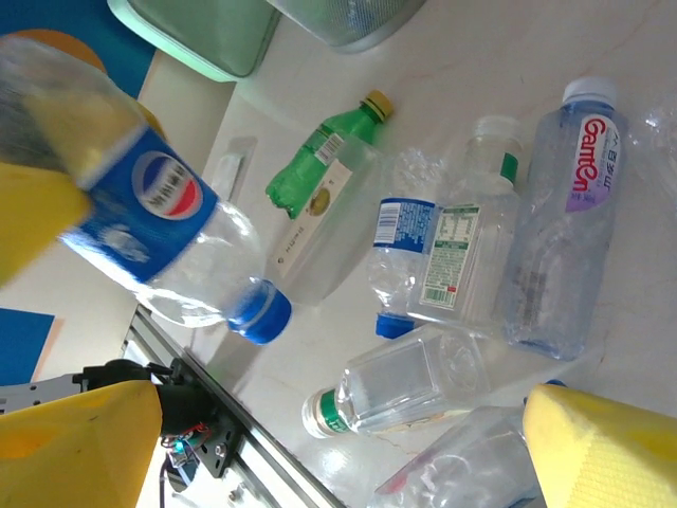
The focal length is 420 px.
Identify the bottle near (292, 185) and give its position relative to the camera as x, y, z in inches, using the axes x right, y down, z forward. (-1.8, -2.8, 17.0)
